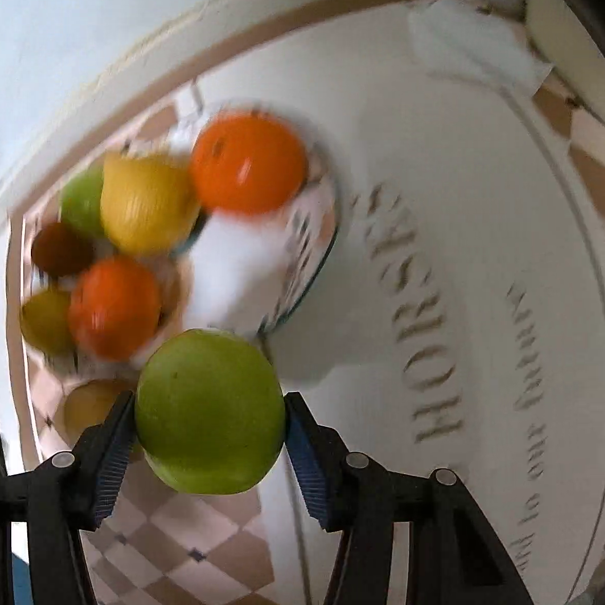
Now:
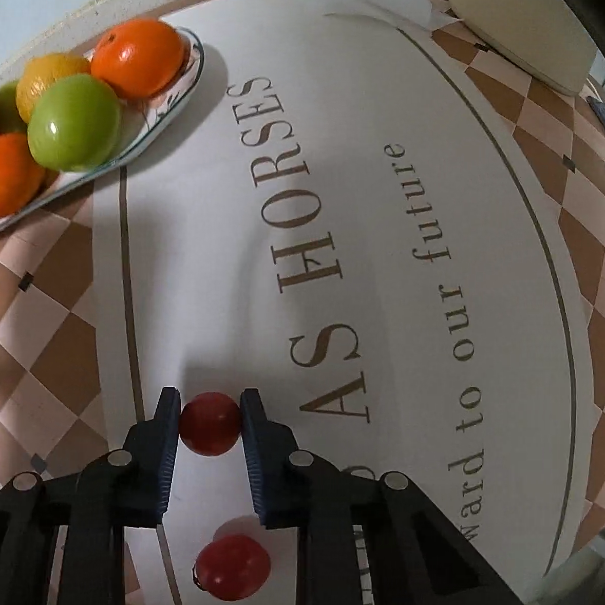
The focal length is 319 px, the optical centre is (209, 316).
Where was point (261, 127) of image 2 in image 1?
[399, 265]
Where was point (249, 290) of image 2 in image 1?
[392, 443]
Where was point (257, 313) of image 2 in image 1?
[397, 460]
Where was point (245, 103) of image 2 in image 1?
[377, 227]
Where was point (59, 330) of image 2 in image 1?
hidden
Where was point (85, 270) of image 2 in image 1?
hidden
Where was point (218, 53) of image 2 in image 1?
[325, 135]
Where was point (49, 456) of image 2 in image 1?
[207, 552]
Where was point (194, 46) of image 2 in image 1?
[313, 148]
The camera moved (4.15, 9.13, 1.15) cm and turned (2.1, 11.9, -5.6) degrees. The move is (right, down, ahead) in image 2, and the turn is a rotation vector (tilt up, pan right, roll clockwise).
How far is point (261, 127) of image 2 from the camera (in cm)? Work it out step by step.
Same point in image 1: (399, 265)
Lens distortion: too large to triangulate
Depth: about 15.2 cm
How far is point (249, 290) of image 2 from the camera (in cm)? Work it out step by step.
Same point in image 1: (392, 443)
Lens distortion: too large to triangulate
Depth: about 14.0 cm
